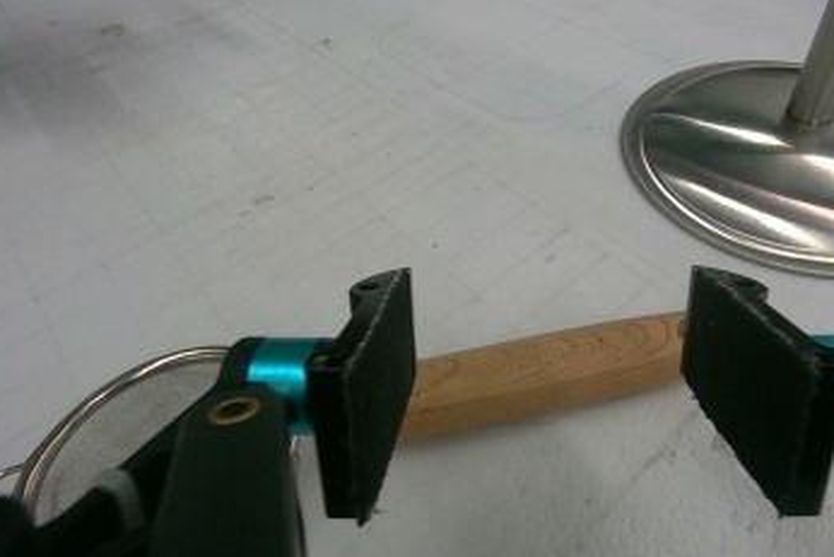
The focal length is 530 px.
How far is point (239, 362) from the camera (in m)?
0.07
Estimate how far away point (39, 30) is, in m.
0.35
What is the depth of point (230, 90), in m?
0.29
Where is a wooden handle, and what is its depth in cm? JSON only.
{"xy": [504, 382], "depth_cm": 14.3}
